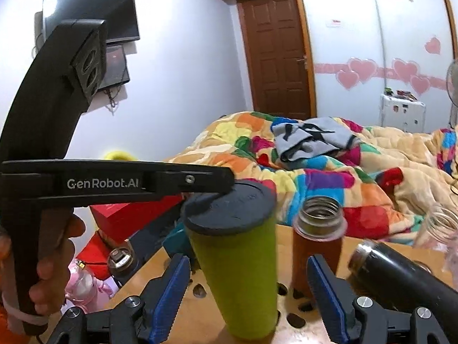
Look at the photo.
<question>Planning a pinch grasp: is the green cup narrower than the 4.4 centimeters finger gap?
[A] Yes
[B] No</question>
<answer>B</answer>
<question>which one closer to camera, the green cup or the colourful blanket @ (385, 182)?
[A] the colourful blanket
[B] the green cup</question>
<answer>B</answer>
